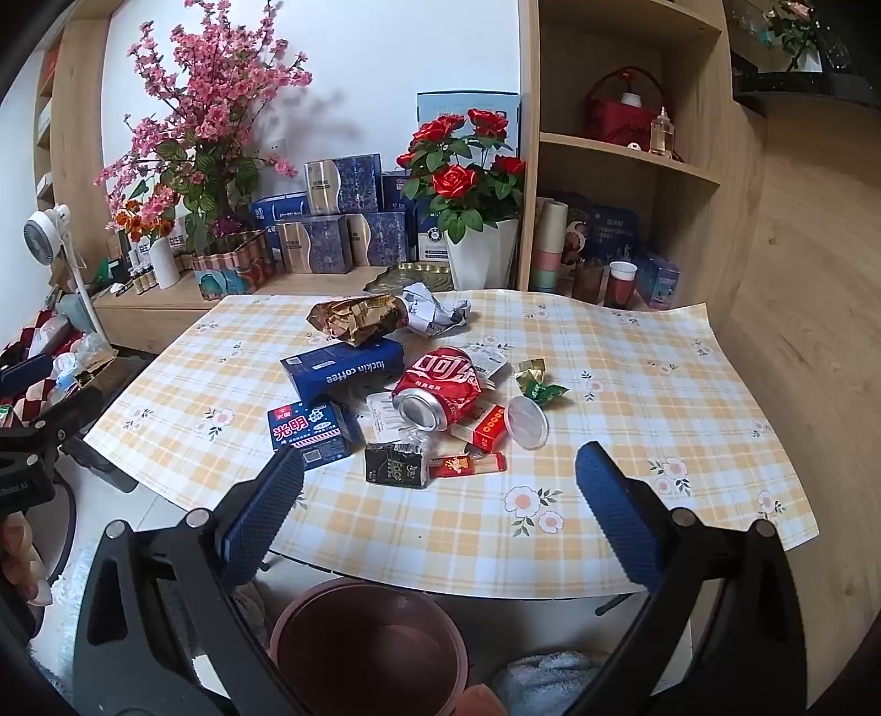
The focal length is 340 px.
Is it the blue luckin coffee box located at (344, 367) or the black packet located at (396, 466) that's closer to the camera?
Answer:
the black packet
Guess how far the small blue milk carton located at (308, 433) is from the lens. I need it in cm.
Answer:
35.9 cm
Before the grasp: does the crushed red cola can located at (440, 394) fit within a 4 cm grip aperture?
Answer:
no
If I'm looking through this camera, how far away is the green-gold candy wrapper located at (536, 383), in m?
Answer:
0.441 m
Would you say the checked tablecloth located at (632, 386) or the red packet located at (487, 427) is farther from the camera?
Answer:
the checked tablecloth
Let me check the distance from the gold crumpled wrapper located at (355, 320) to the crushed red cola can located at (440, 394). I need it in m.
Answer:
0.147 m
